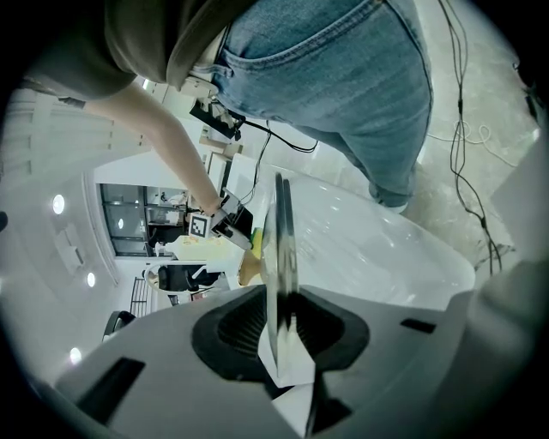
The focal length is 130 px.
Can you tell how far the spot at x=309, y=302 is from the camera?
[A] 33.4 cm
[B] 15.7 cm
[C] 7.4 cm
C
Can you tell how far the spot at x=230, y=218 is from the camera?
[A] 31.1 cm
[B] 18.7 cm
A
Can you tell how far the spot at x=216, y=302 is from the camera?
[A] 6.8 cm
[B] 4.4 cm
A
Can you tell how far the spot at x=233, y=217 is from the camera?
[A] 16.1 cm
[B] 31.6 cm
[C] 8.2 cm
B
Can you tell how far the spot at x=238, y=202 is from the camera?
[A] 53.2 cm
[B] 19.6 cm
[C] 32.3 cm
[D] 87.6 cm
C
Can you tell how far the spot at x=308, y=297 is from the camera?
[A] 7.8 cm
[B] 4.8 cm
A
